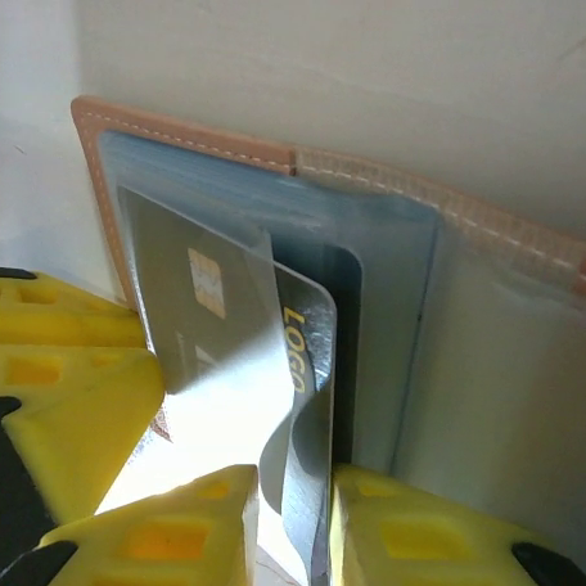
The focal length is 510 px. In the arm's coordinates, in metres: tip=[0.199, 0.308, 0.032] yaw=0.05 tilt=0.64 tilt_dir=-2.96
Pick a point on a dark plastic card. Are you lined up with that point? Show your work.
Dark plastic card: at (309, 374)
Spot straight below the gripper: (308, 473)
Offset right in the image ≈ 0.000 m
Offset up in the image ≈ 0.024 m
Image right, in the arm's axes = (cos(yaw), sin(yaw)) = (cos(0.05), sin(0.05)) = (0.999, 0.050)
Image up, in the arm's axes = (-sin(yaw), cos(yaw)) = (-0.050, 0.999)
Move = offset right × image right + offset up × image up = 0.000 × (0.999, 0.050) + 0.024 × (-0.050, 0.999) = (-0.001, 0.024) m
Target = tip + move = (0.199, 0.308) + (-0.001, 0.024) = (0.198, 0.332) m
Length of the move = √((-0.001)² + 0.024²) = 0.024 m
Lined up (within 0.02 m)? 0.024 ≥ 0.02, so no
